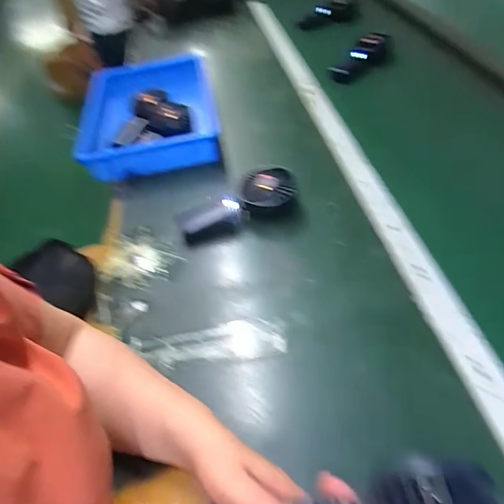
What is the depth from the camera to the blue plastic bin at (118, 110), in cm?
77.9
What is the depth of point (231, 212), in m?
0.534
